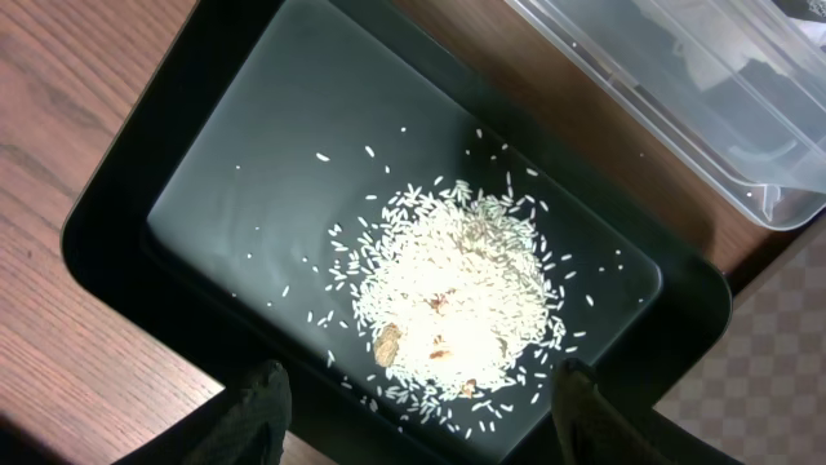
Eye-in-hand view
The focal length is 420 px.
How far is the shallow black tray near [116, 233] displaced sideways from the gripper fingers, in centimeters? Leave out the unit. Count right as positive.
Answer: -15.6
Robot, how far forward along the gripper's pointing direction is the shallow black tray near [116, 233] from your fingertips, in centimeters? Leave out the unit.
Answer: 12.4
